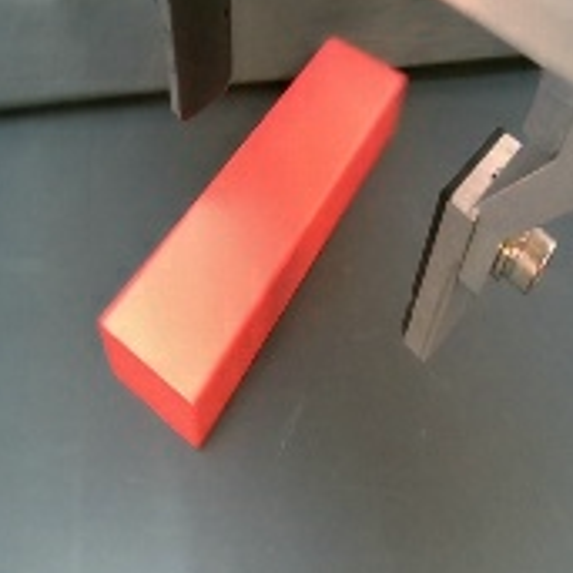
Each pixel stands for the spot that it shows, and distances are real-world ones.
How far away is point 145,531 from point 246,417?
0.143ft

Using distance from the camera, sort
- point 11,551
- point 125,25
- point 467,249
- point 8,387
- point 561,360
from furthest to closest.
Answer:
point 125,25
point 561,360
point 8,387
point 11,551
point 467,249

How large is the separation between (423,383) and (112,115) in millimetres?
172

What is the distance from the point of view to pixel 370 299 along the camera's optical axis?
0.211 meters

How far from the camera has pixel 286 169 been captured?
20.5cm

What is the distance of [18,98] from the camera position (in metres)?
0.241

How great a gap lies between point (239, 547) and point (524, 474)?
0.099 metres

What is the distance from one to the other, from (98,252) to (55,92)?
73 mm

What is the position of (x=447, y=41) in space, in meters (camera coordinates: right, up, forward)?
(0.082, 0.094, 0.271)

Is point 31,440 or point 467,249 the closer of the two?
point 467,249

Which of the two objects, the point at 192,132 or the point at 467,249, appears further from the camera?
the point at 192,132

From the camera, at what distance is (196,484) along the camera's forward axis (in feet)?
0.561

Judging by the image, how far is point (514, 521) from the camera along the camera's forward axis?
0.173 meters

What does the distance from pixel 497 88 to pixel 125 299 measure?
21.3cm

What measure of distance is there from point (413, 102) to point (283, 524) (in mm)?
177

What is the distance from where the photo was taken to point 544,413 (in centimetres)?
19.2

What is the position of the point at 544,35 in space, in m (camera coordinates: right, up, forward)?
(0.032, 0.023, 0.066)

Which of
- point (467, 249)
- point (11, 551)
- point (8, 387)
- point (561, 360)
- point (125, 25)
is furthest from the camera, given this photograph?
point (125, 25)

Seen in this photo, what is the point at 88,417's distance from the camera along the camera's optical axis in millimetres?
179

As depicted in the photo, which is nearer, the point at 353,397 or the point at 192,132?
the point at 353,397

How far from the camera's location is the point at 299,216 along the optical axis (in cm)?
19.4

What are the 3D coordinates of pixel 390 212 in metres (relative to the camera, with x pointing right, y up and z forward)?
(0.046, 0.024, 0.233)

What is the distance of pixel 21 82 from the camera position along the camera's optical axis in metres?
0.240
